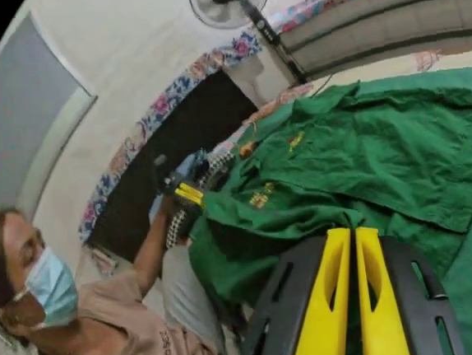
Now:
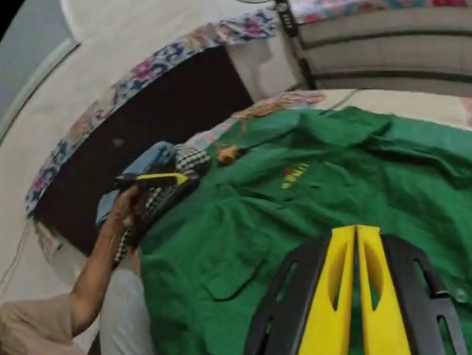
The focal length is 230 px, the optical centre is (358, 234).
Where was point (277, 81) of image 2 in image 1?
[273, 87]
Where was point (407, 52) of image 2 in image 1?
[373, 31]
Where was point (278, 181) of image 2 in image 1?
[285, 149]
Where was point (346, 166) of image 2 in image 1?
[329, 124]
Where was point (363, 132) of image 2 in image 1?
[338, 97]
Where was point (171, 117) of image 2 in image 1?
[193, 136]
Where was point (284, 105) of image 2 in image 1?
[282, 102]
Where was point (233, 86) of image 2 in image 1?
[238, 100]
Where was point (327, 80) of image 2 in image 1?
[315, 74]
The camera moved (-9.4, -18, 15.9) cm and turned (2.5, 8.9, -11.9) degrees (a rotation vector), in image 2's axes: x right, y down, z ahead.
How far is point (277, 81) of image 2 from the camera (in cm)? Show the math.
Same point in image 1: (273, 87)
Lens distortion: too large to triangulate
Estimated depth ≈ 133.5 cm
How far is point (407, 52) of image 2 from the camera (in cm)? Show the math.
Same point in image 1: (373, 31)
Lens distortion: too large to triangulate
Estimated depth ≈ 99.1 cm
